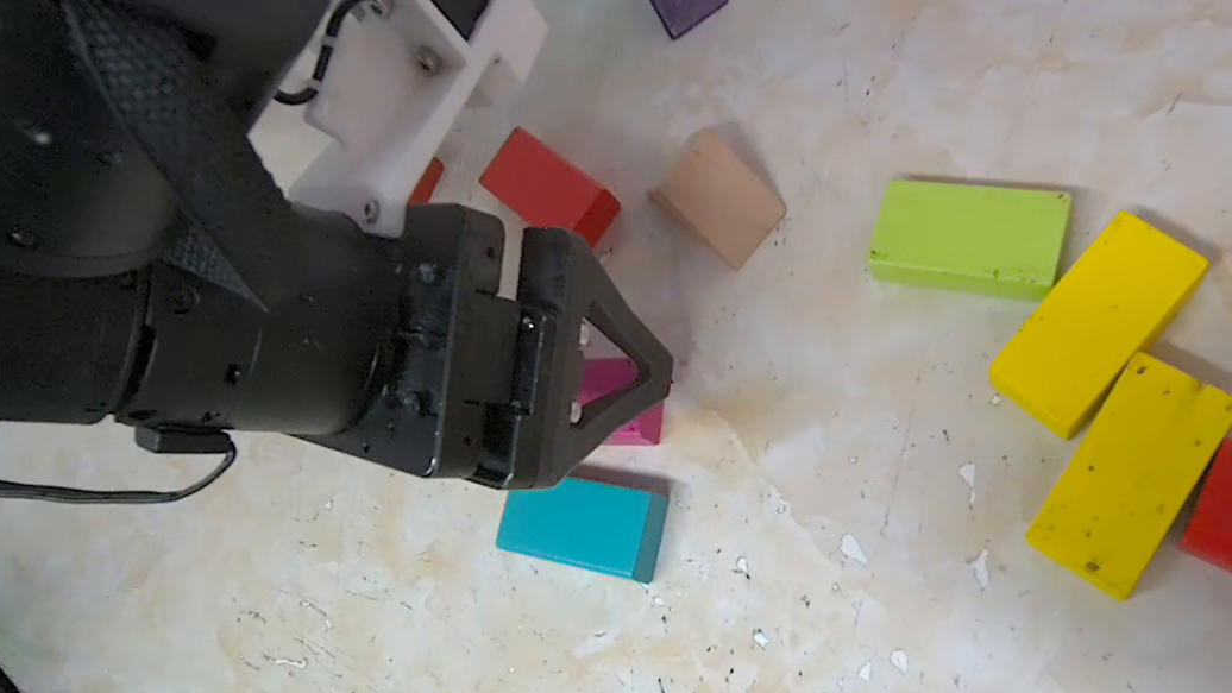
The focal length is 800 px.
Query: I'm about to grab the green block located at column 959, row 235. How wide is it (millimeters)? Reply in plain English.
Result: Roughly 33 mm.
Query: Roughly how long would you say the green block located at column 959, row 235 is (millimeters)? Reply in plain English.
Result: I make the green block located at column 959, row 235 about 59 mm.
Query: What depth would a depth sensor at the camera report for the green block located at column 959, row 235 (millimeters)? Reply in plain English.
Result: Somewhere near 262 mm.
